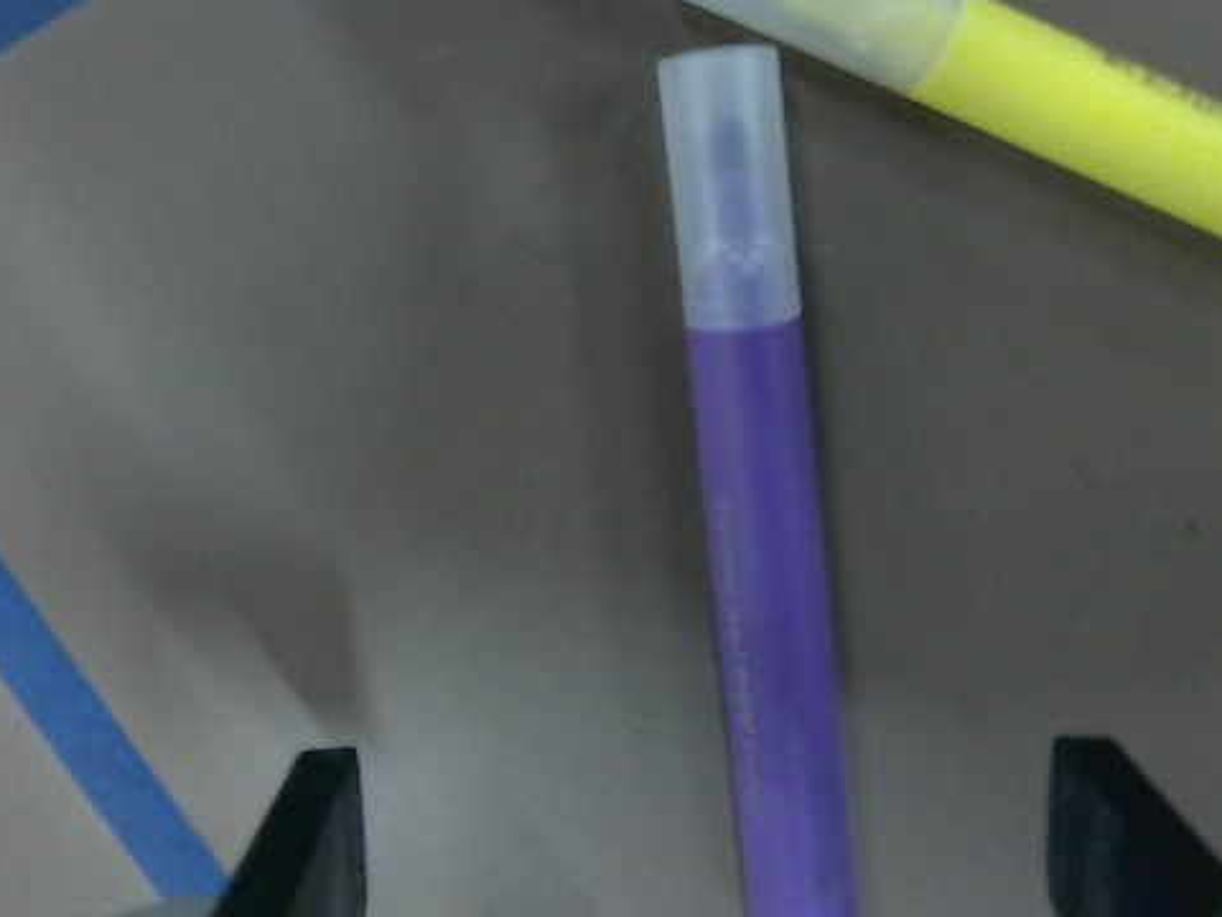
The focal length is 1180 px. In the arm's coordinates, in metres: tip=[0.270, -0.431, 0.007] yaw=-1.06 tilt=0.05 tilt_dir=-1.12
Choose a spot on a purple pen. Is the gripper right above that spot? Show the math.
Purple pen: at (767, 576)
Where the gripper would land: (689, 737)
Offset right in the image ≈ 0.010 m
Offset up in the image ≈ 0.026 m
Image right, in the arm's axes = (cos(yaw), sin(yaw)) = (cos(-1.06), sin(-1.06)) = (0.489, -0.872)
Image up, in the arm's axes = (-sin(yaw), cos(yaw)) = (0.872, 0.489)
Move = offset right × image right + offset up × image up = 0.010 × (0.489, -0.872) + 0.026 × (0.872, 0.489) = (0.028, 0.004) m
New position = tip + move = (0.270, -0.431) + (0.028, 0.004) = (0.298, -0.427) m
Distance to move = √(0.028² + 0.004²) = 0.028 m
Lined up (within 0.02 m)? 0.028 ≥ 0.02, so no
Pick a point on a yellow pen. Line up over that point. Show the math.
Yellow pen: at (1113, 115)
Where the gripper would land: (689, 737)
Offset right in the image ≈ 0.054 m
Offset up in the image ≈ 0.087 m
Image right, in the arm's axes = (cos(yaw), sin(yaw)) = (cos(-1.06), sin(-1.06)) = (0.489, -0.872)
Image up, in the arm's axes = (-sin(yaw), cos(yaw)) = (0.872, 0.489)
Move = offset right × image right + offset up × image up = 0.054 × (0.489, -0.872) + 0.087 × (0.872, 0.489) = (0.102, -0.005) m
New position = tip + move = (0.270, -0.431) + (0.102, -0.005) = (0.372, -0.436) m
Distance to move = √(0.102² + (-0.005)²) = 0.102 m
Already lined up (within 0.02 m)? 0.102 ≥ 0.02, so no
